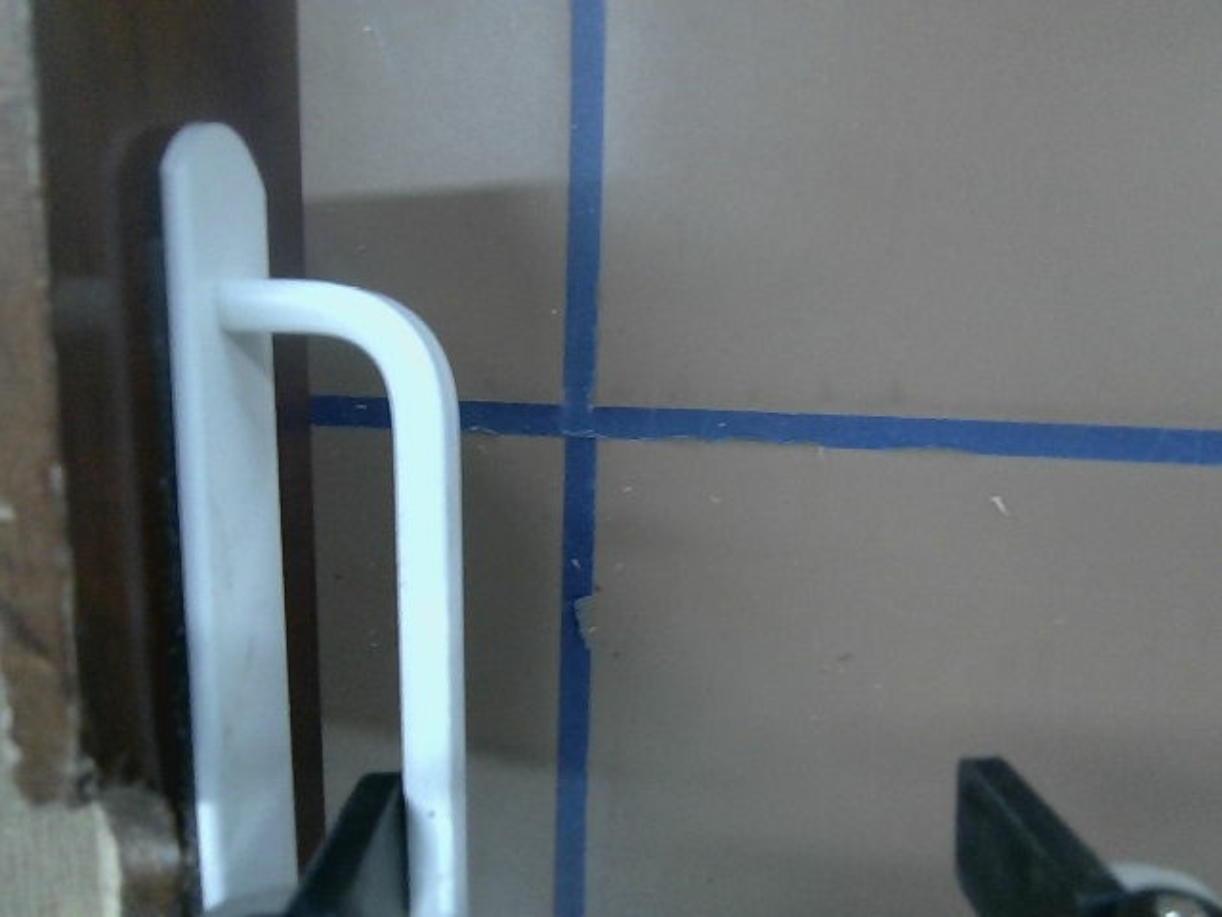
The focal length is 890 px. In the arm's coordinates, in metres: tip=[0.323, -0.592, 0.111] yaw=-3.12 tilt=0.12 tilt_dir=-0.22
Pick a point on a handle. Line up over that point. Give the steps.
Handle: pixel (226, 310)
Where the gripper would land: (698, 623)
Gap right in the picture ≈ -0.064 m
Gap up in the picture ≈ 0.083 m
Picture right, in the arm's axes = (cos(yaw), sin(yaw)) = (cos(-3.12), sin(-3.12)) = (-1.000, -0.022)
Picture up, in the arm's axes = (-sin(yaw), cos(yaw)) = (0.022, -1.000)
Move = gap right × picture right + gap up × picture up = -0.064 × (-1.000, -0.022) + 0.083 × (0.022, -1.000) = (0.066, -0.082) m
Target = tip + move = (0.323, -0.592) + (0.066, -0.082) = (0.389, -0.674) m
Length of the move = √(0.066² + (-0.082)²) = 0.105 m
Lined up before the move (within 0.02 m)? 0.105 ≥ 0.02, so no
